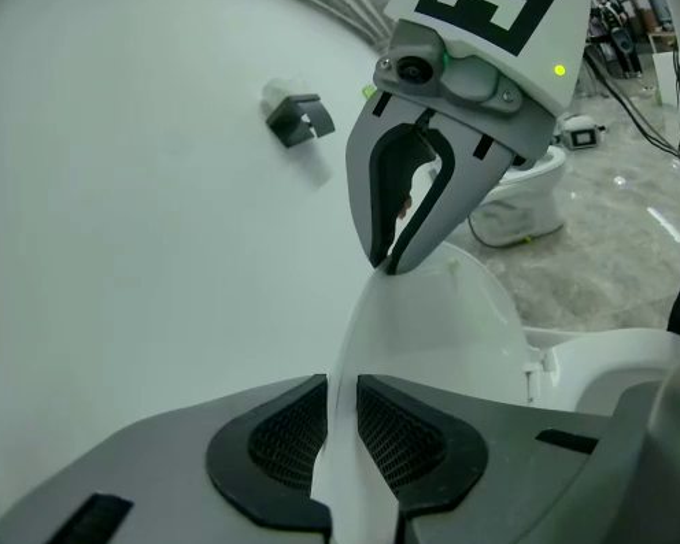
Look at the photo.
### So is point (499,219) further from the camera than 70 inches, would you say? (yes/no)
No

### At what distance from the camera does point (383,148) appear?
0.119 meters

